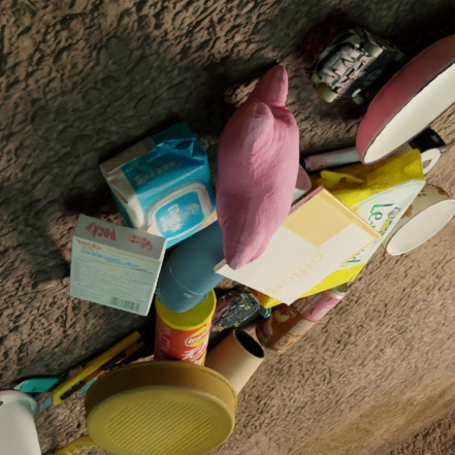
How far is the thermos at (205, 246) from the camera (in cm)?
102.5
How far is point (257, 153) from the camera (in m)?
0.841
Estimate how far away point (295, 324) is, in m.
1.325
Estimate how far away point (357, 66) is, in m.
0.878
